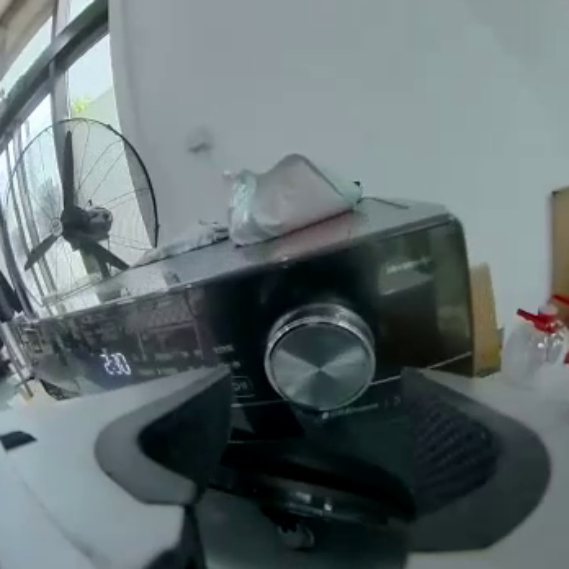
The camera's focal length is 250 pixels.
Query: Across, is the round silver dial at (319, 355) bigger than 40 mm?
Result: Yep.
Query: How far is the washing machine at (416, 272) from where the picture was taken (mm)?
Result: Roughly 152 mm.
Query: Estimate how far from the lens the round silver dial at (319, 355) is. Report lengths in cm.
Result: Roughly 14.6 cm.
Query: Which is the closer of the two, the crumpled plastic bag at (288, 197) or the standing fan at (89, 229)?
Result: The crumpled plastic bag.
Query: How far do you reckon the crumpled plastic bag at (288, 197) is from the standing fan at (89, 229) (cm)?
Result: Roughly 101.8 cm.
